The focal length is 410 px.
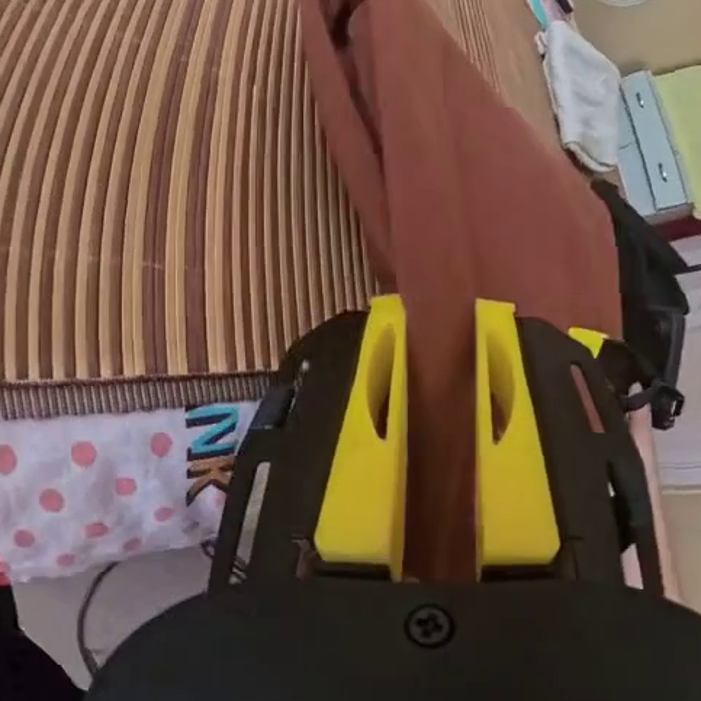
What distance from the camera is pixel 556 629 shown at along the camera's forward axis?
0.045 metres

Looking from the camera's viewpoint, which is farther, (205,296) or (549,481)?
(205,296)

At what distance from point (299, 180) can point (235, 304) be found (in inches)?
3.50

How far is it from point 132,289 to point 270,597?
0.493 feet

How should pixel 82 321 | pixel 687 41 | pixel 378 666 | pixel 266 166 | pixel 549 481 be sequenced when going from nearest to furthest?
pixel 378 666 → pixel 549 481 → pixel 82 321 → pixel 266 166 → pixel 687 41

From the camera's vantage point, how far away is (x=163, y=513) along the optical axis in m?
0.186

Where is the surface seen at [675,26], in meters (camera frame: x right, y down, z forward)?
(1.755, -1.860, 1.339)

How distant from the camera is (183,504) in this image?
19.3 centimetres

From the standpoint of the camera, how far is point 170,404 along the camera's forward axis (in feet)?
0.582

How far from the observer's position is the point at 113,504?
0.543ft

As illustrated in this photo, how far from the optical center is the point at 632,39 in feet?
5.060

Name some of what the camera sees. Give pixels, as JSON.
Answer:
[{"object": "brown long pants", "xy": [443, 177]}, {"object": "striped bamboo mat", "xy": [66, 148]}]

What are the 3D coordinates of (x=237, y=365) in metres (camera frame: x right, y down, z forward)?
(-0.055, 0.007, 0.198)

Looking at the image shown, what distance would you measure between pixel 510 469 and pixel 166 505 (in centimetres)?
17.3

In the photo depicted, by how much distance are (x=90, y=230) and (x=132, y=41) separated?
104 mm

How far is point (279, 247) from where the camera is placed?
0.731 feet

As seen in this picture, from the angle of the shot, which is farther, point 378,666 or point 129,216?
point 129,216

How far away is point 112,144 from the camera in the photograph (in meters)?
0.160
